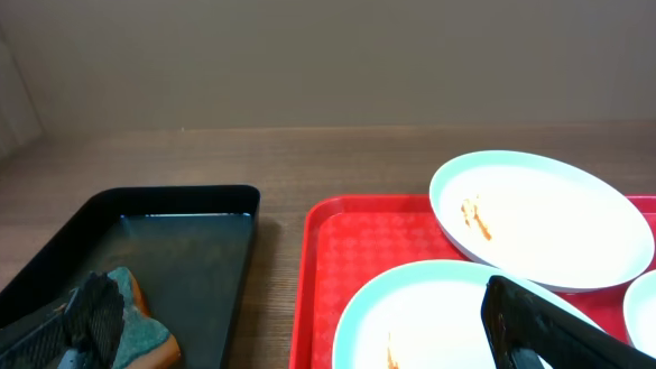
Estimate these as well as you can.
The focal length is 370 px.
* **fingers to the red tray located at <370, 232> forward along the gripper's axis:** 23 cm
* **claw tip to the smeared plate located at <569, 230> distance:** 37 cm
* **end effector lateral offset to the red tray located at <370, 232>:** Right 7 cm
